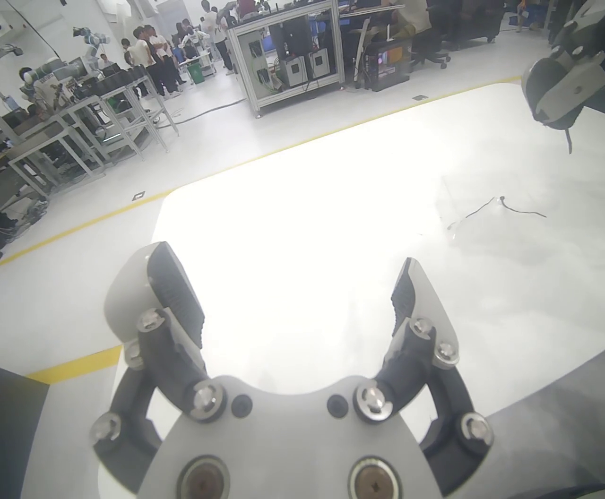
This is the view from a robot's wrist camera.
Question: What's the distance to the spot at (90, 182) from the camera position (cm)? Reply in plain English.
Answer: Looks like 308 centimetres.

Question: What's the distance to the spot at (436, 301) from the camera position (cm)? Reply in plain English.
Answer: Looks like 9 centimetres.

Question: What's the distance to the spot at (178, 370) from the camera position (cm)? Reply in plain English.
Answer: Looks like 7 centimetres.

Question: What's the distance to the spot at (178, 392) from the camera position (cm)? Reply in plain English.
Answer: Looks like 6 centimetres.

